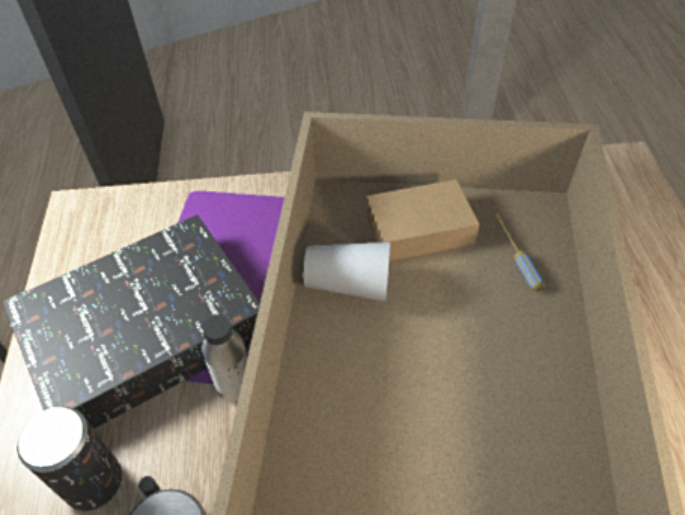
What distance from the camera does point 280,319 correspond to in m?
0.743

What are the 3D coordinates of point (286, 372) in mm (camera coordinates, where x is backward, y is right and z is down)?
(-753, -68, 140)

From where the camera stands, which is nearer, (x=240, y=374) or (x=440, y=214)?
(x=240, y=374)

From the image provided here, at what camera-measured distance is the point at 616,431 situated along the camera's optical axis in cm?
66.4

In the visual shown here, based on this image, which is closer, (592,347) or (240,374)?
(240,374)

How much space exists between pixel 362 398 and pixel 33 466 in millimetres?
352

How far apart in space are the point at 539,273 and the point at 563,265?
3.7cm

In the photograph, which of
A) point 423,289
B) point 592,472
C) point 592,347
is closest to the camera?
point 592,472

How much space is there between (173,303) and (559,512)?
490mm

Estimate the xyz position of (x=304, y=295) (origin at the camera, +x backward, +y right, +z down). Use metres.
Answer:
(-0.827, -0.050, 0.051)

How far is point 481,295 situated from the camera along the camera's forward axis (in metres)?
0.822

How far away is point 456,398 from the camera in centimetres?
72.7

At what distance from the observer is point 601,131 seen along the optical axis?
238.9 cm

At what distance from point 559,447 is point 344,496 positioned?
0.243m

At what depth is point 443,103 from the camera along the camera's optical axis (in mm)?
2524

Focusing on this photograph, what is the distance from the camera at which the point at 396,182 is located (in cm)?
96.0

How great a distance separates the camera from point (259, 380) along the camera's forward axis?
64.2 cm

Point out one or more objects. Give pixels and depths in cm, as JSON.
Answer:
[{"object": "box", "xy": [422, 219], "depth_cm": 85.5}, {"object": "cup", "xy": [348, 268], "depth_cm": 77.3}, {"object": "screwdriver", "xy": [524, 262], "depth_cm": 83.5}, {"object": "can", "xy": [70, 458], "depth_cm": 56.7}]
